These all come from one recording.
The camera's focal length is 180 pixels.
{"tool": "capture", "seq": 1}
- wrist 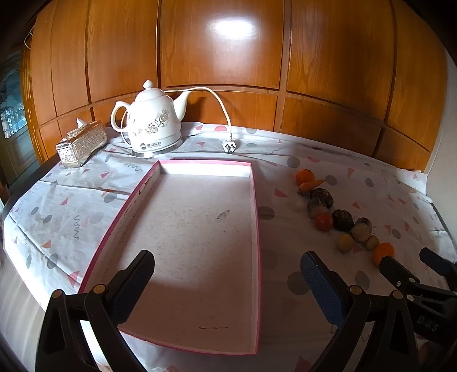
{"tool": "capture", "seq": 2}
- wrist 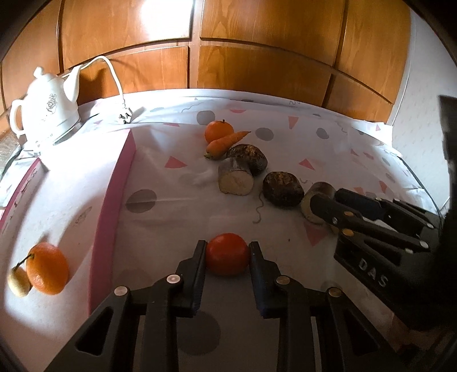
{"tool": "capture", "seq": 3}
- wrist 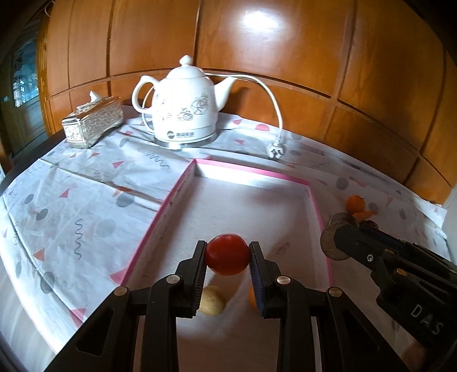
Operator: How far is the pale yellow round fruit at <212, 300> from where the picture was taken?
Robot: Roughly 0.121 m from the viewpoint.
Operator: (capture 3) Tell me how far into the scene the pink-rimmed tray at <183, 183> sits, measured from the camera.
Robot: Roughly 0.231 m from the viewpoint.
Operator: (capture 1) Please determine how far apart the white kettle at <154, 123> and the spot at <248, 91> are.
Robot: Best guess: 0.276 m.
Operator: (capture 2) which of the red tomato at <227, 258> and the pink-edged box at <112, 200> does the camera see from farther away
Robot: My answer is the pink-edged box.
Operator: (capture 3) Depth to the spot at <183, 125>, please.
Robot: Looks like 0.312 m.
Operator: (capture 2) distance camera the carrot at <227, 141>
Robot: It's roughly 0.199 m from the lens.
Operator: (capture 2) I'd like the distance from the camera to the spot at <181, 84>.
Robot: That's 0.344 m.
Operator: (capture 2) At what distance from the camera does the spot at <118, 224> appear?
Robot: I'd estimate 0.127 m.
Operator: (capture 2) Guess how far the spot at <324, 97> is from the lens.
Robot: Roughly 0.390 m.
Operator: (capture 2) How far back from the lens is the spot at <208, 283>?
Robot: It's about 0.107 m away.
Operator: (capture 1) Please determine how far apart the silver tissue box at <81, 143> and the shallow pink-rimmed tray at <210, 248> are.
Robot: I'd say 0.509 m.
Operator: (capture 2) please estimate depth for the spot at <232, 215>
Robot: About 0.151 m.
